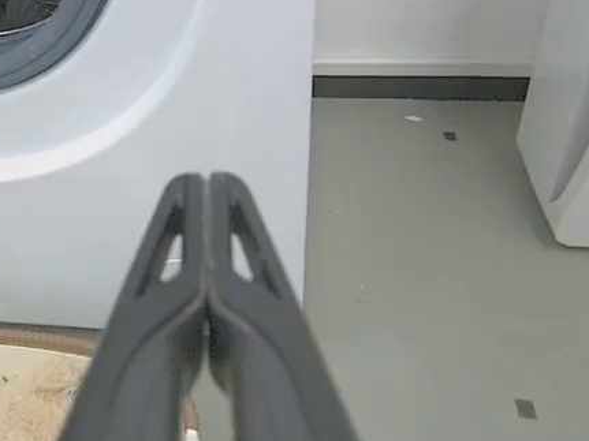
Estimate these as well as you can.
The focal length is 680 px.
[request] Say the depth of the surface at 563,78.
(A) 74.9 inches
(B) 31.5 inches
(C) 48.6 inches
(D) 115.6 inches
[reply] B
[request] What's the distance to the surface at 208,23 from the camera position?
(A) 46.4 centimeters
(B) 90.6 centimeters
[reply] A
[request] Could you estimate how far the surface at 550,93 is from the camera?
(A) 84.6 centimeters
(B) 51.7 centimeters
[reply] A
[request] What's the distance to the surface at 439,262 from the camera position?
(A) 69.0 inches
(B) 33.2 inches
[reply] B
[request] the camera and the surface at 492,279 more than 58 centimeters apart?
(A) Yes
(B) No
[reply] A
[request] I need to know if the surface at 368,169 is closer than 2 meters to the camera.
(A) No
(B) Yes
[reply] B
